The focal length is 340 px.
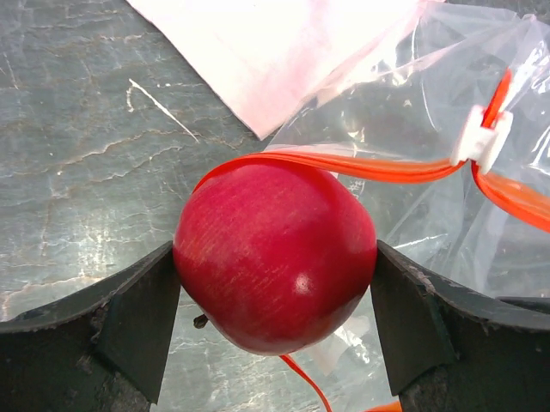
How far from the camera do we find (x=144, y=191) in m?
0.256

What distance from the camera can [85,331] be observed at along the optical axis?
7.2cm

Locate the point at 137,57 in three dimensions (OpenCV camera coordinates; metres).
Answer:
(-0.111, -0.115, 0.257)

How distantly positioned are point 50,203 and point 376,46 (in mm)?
302

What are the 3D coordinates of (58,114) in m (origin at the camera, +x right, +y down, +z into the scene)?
(-0.160, -0.066, 0.239)

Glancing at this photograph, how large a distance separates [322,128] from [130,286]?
0.242 meters

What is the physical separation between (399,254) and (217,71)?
213 millimetres

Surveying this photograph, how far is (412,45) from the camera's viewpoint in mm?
336

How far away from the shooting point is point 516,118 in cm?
37.1

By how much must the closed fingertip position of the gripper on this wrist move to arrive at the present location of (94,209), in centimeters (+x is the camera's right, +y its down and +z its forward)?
(-13.4, -1.7, 9.6)

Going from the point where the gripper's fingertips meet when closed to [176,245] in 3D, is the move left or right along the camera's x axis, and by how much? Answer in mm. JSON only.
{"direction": "left", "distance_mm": 35}

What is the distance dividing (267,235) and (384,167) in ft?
0.165

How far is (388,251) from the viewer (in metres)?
0.128

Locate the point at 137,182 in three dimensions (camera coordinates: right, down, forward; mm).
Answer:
(-108, -18, 254)

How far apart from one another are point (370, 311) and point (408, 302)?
227mm

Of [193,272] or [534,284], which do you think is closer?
[193,272]

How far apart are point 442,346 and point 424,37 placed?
13.74 inches

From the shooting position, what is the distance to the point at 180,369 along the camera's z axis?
0.853 feet

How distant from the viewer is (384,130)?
1.061 feet

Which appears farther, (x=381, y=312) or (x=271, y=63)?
(x=271, y=63)

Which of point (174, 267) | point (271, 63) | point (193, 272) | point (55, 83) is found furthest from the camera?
point (271, 63)

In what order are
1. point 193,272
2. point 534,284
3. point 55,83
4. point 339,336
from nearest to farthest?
point 193,272, point 55,83, point 339,336, point 534,284

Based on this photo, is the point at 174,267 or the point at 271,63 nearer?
the point at 174,267

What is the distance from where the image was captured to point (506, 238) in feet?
1.212

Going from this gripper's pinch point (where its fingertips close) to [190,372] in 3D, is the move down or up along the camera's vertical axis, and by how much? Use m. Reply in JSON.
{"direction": "down", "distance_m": 0.113}

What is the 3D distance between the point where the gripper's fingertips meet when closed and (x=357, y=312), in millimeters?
193

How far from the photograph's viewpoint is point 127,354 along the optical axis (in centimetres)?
9.2
